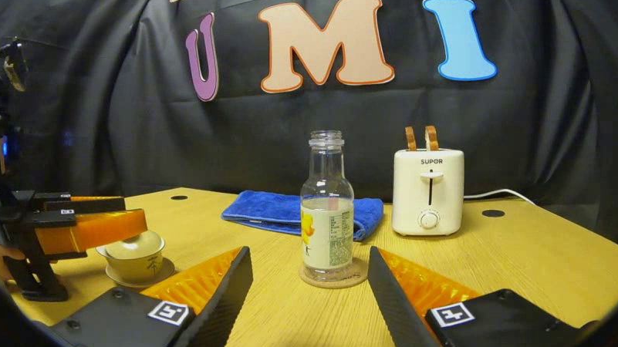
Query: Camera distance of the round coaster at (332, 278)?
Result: About 27.9 cm
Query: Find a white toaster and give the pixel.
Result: (428, 190)
